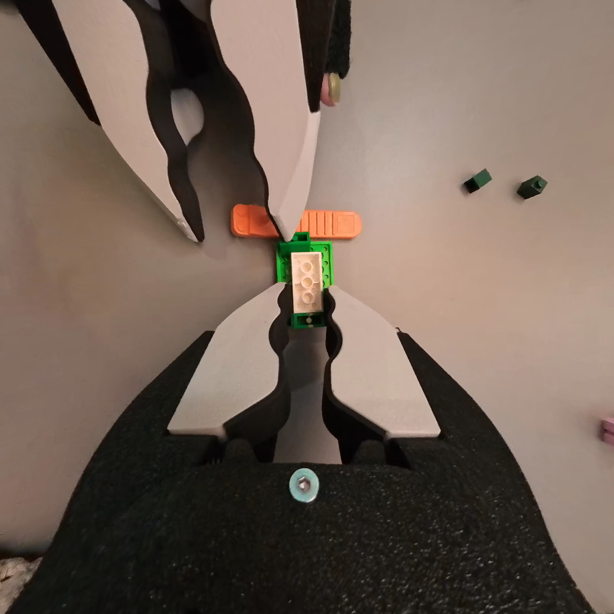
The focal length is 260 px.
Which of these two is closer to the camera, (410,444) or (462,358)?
(410,444)

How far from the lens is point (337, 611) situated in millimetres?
36

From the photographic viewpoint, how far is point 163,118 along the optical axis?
0.102 metres

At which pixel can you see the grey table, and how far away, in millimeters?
(465,299), 162 millimeters

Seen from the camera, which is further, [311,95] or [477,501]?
[311,95]

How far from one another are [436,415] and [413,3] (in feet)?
0.738

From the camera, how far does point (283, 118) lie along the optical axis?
9.2 cm

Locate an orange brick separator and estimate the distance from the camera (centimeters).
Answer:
[332,224], 14.7 centimeters

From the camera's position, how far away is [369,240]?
6.11 inches

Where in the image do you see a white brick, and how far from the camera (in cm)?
[307, 282], 13.8 cm

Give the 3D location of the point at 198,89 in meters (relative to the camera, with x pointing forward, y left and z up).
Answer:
(0.143, 0.060, 0.121)

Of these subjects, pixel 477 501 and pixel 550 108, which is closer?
pixel 477 501

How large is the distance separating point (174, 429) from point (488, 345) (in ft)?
0.589

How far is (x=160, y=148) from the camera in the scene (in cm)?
10.2

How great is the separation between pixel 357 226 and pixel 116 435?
138 mm

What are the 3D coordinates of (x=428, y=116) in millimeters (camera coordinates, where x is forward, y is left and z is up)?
(155, -73, 114)

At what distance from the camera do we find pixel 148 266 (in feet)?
0.475

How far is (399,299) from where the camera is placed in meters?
0.159

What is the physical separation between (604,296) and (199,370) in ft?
0.815

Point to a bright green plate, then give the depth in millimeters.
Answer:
(327, 262), 147 millimeters

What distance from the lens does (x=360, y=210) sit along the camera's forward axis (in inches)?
6.07
